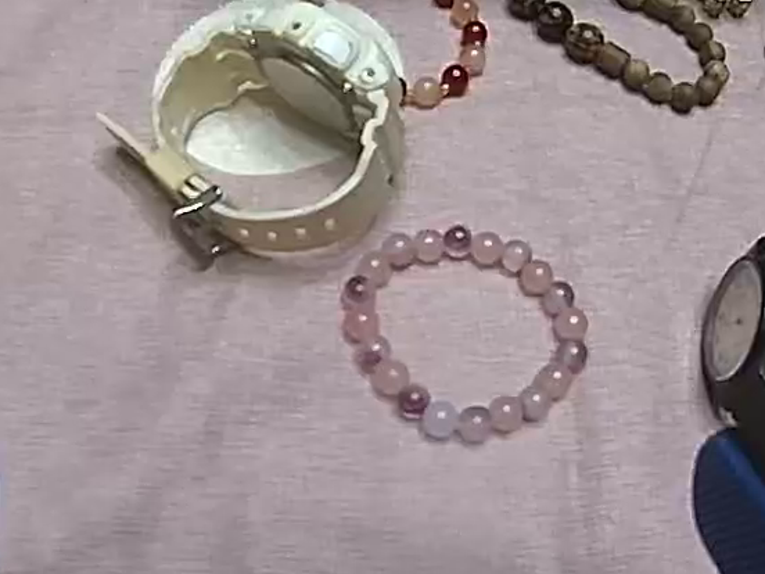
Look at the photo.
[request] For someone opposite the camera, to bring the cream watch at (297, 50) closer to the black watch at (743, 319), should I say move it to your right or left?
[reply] Left.
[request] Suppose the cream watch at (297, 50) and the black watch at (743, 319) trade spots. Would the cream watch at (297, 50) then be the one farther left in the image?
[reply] No.
